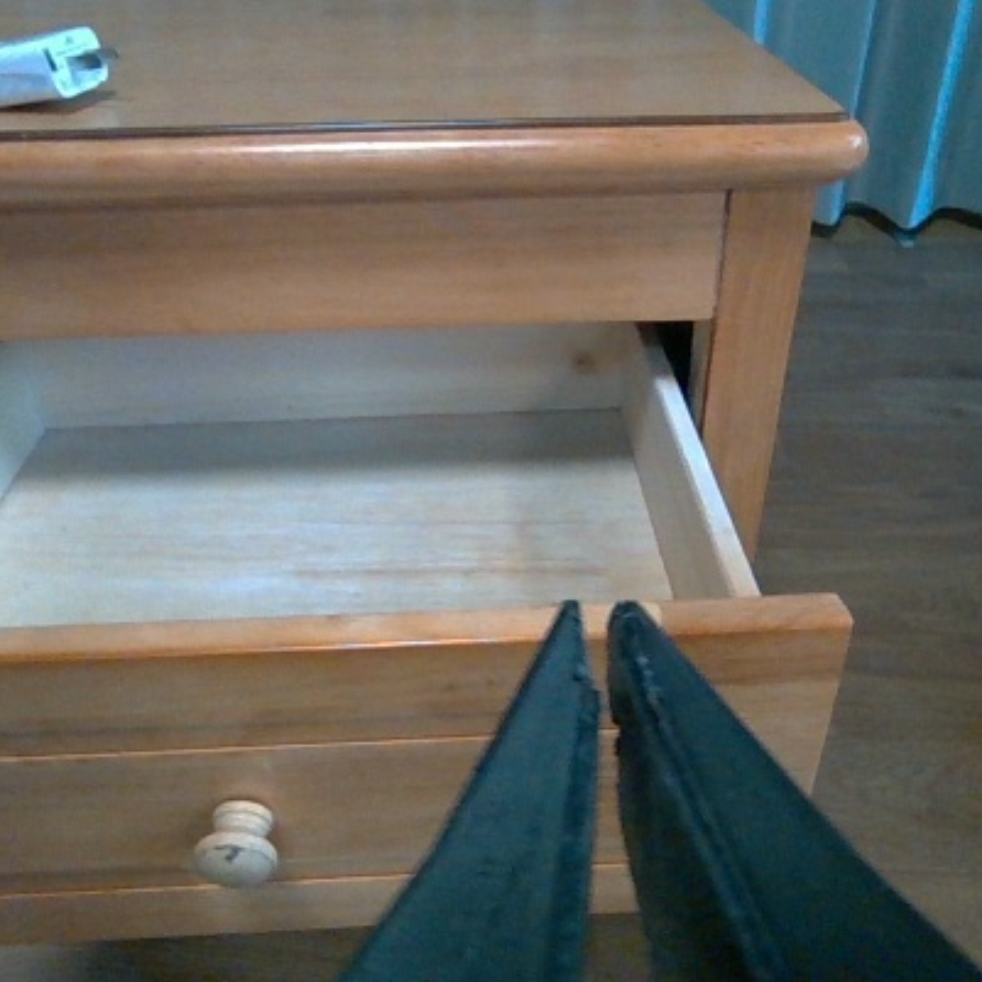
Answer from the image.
hmm, the honey-brown wooden drawer at (277, 775)... left of my hand or right? Return JSON. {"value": "left"}
From the tips of the fingers, how far forward along the approach axis is the honey-brown wooden drawer at (277, 775)? Report lengths in millimeters. Return JSON. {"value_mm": 126}
Teleop question: on the wrist feed, do I drive up or down to aim at the honey-brown wooden drawer at (277, 775)? Return JSON. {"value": "down"}
